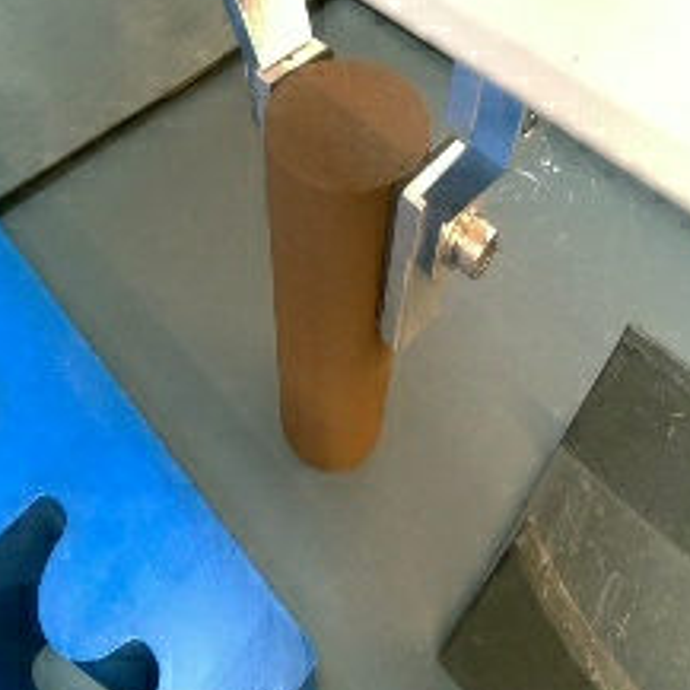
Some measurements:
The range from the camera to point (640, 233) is 25.7 centimetres.
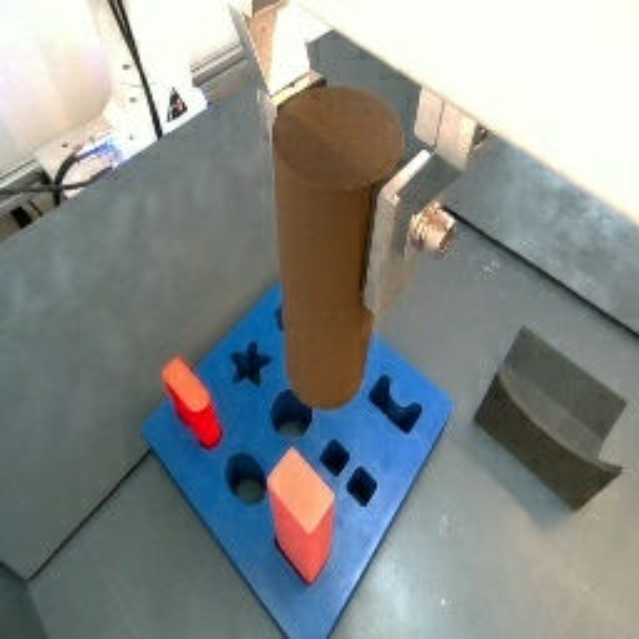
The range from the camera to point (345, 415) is 39.7 centimetres.
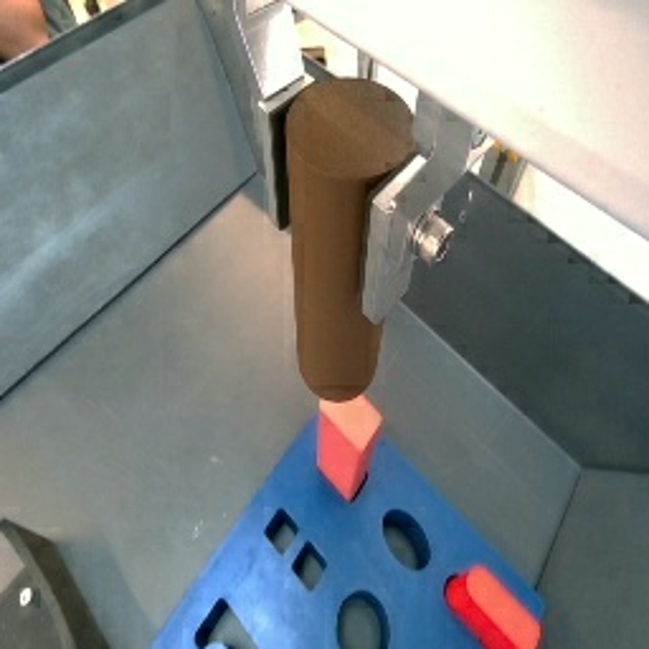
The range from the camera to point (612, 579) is 33.1 centimetres.
